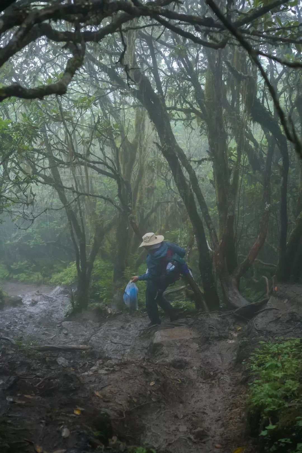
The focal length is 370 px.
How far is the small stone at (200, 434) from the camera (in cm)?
400.4
